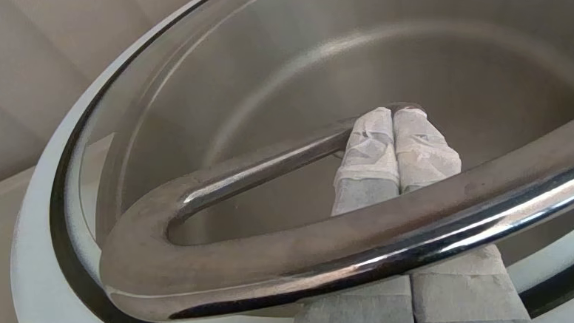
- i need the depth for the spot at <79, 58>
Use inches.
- Maybe 17.7 inches.
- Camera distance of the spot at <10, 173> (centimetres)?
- Close to 52.2 centimetres.
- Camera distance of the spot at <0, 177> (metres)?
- Estimated at 0.523 metres.
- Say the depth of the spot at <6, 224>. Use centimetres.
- 49.4 centimetres.
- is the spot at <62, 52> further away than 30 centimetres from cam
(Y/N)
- Y.
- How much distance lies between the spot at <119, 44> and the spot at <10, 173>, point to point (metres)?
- Somewhere around 0.188 metres.
